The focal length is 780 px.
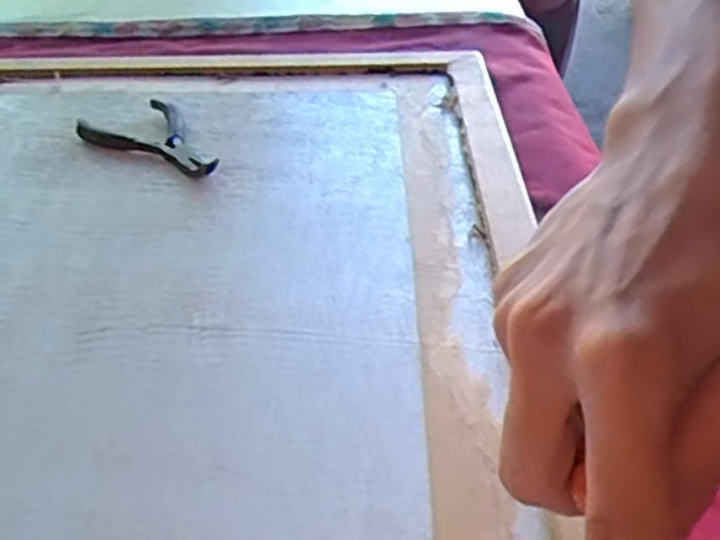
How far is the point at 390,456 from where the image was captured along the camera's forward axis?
26.5 centimetres

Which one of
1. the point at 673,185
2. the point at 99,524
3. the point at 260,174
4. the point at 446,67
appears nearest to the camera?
the point at 673,185

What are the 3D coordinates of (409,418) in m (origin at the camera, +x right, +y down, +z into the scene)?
(0.018, 0.053, 0.281)

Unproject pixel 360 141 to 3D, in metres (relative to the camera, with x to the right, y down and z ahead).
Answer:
(0.000, -0.078, 0.472)

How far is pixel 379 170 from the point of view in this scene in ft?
1.450

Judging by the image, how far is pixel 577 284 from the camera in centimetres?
19.4

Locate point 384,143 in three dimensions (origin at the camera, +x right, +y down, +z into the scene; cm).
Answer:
(1.4, -7.6, 47.0)

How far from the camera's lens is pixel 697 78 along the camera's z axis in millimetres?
219

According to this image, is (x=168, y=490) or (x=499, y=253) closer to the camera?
(x=168, y=490)

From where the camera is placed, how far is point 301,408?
0.932ft

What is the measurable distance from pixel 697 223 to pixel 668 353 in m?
0.034

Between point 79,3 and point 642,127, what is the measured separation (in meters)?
0.689

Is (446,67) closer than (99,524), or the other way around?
(99,524)

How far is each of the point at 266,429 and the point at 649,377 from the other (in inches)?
5.67

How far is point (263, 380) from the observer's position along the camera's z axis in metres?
0.297

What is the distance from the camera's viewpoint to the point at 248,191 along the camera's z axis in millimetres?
420

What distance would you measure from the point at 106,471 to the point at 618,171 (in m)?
0.185

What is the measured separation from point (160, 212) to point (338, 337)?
0.133m

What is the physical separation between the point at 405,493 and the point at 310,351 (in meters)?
0.078

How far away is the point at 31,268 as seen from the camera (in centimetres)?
35.2

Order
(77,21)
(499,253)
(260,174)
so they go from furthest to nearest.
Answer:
(77,21) > (260,174) > (499,253)

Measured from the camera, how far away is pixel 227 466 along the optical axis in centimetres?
26.1

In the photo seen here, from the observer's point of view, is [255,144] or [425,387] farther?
[255,144]
